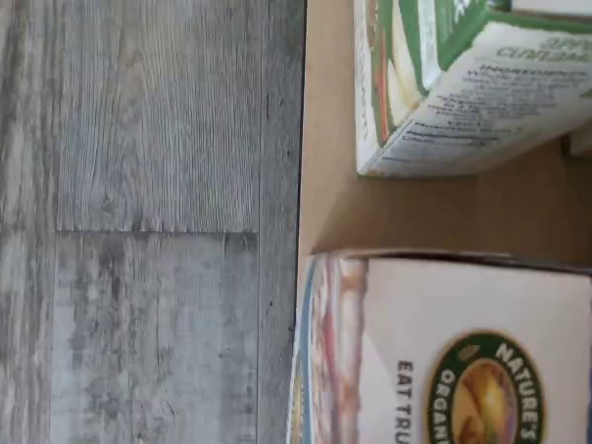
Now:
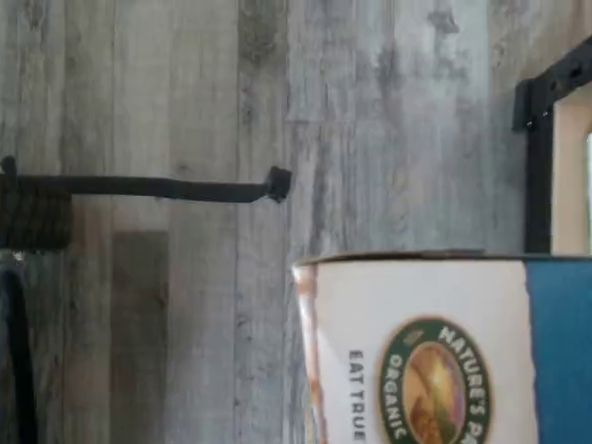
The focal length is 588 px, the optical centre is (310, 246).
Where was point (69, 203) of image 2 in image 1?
out of view
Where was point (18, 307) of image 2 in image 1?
out of view
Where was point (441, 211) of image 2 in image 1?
[191, 94]
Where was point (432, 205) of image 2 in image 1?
[178, 85]
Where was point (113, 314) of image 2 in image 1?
out of view
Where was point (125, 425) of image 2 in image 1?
out of view
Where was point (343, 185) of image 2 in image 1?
[45, 55]
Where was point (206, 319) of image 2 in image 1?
out of view
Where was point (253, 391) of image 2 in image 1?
out of view
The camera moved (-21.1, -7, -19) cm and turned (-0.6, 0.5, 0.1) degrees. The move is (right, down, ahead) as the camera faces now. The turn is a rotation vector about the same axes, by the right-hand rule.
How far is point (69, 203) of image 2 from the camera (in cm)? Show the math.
In image 1: out of view, so can't triangulate
Depth ≈ 50.3 cm
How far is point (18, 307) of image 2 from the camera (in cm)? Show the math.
In image 1: out of view, so can't triangulate
Depth ≈ 57.8 cm
